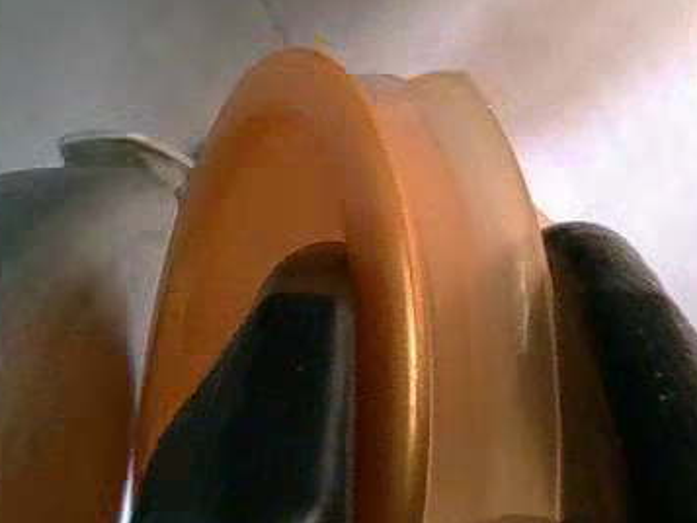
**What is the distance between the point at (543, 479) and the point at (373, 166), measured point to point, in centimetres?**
Roughly 3.6 centimetres.

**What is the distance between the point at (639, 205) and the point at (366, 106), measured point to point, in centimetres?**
Roughly 57.2 centimetres.

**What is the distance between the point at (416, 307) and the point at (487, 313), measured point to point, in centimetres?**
Roughly 0.9 centimetres.

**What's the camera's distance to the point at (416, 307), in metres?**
About 0.076 metres.

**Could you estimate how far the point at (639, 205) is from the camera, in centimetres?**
Looks like 61.6 centimetres.

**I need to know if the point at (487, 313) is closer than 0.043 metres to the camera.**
nope

